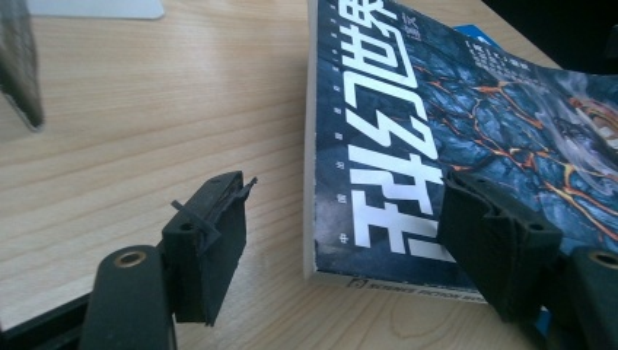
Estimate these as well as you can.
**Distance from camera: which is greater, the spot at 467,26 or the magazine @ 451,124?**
spot at 467,26

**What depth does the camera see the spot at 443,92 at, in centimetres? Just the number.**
16.4

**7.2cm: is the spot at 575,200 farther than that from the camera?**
yes

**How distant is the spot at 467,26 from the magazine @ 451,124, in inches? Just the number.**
6.5

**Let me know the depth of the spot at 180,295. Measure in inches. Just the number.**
2.7

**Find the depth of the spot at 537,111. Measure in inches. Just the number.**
7.5

